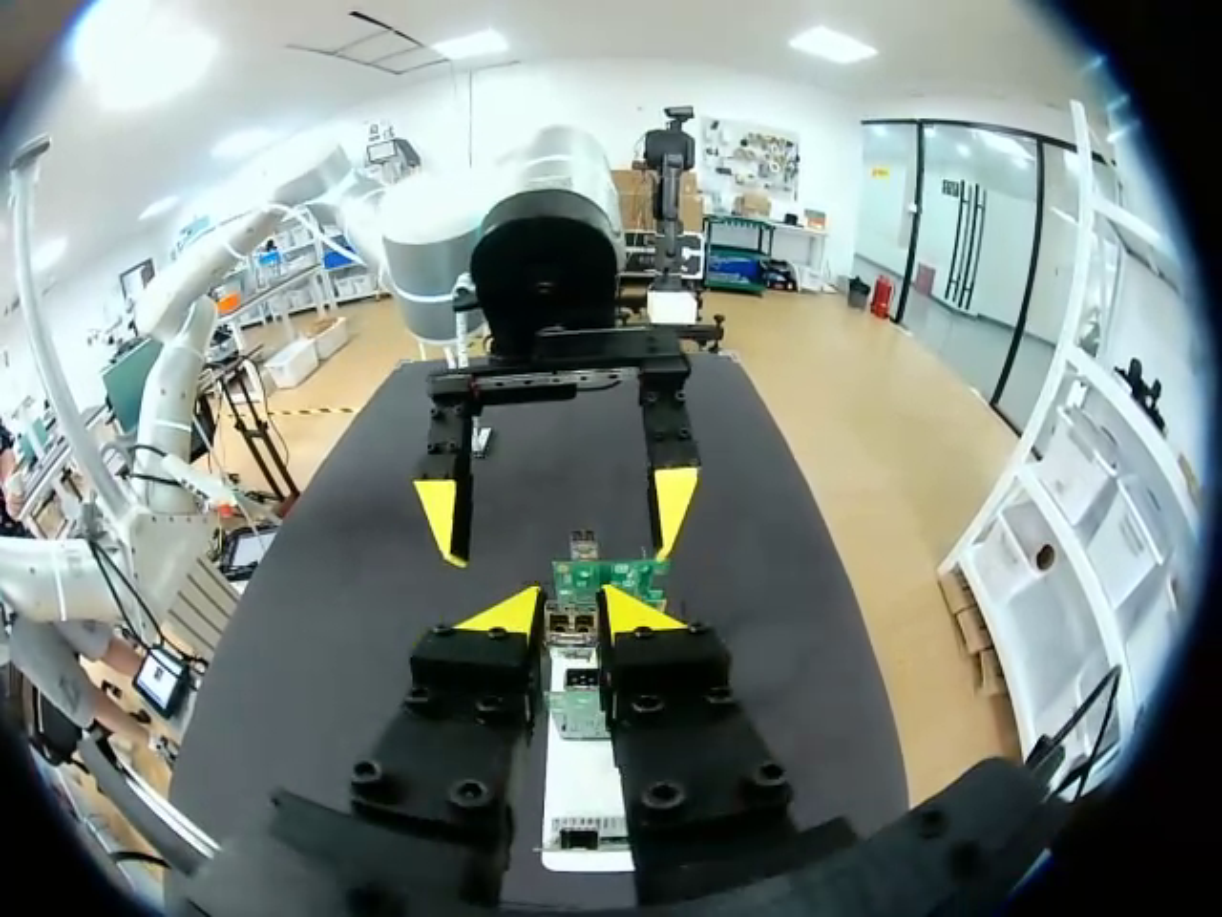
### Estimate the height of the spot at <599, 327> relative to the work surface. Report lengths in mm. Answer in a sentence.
Relative to the work surface, the height of the spot at <599, 327> is 254 millimetres.

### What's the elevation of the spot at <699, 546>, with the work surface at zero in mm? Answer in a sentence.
Measured up from the work surface, the spot at <699, 546> is at 0 millimetres.

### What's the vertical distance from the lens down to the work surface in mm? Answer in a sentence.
The lens's height over the work surface is 329 millimetres.

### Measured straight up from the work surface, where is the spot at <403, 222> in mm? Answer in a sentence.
The spot at <403, 222> is 314 millimetres above the work surface.

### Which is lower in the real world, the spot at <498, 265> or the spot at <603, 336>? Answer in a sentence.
Of the spot at <498, 265> and the spot at <603, 336>, the spot at <603, 336> is lower.

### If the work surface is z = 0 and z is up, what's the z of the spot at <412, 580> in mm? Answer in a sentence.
Measured up from the work surface, the spot at <412, 580> is at 0 millimetres.

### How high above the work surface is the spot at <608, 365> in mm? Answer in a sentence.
Relative to the work surface, the height of the spot at <608, 365> is 239 millimetres.

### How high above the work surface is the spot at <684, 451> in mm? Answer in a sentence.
Relative to the work surface, the height of the spot at <684, 451> is 220 millimetres.

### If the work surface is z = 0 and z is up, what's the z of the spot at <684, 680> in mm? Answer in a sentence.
The spot at <684, 680> is 247 millimetres above the work surface.

